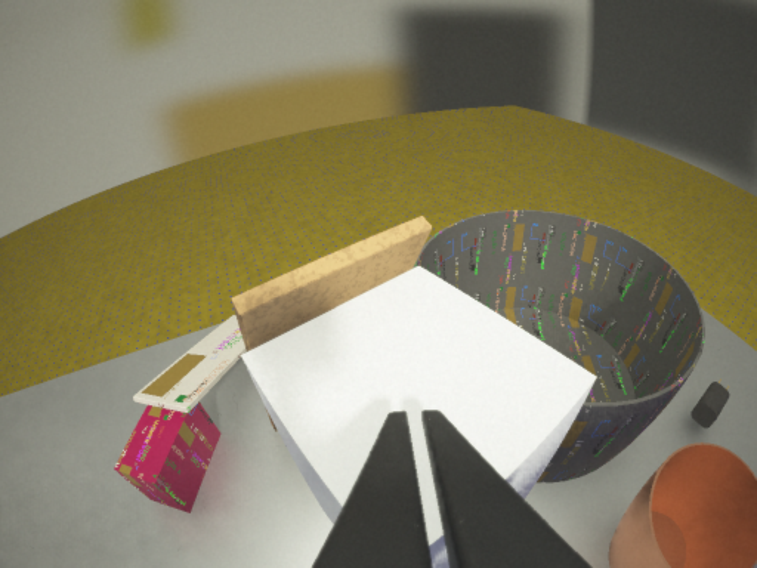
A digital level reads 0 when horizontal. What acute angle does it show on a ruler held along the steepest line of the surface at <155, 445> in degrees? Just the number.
0
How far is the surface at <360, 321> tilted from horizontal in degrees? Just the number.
0
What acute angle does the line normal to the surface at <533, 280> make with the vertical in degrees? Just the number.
83
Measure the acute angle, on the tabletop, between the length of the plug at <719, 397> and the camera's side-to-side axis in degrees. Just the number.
27
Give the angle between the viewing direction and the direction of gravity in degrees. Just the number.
54
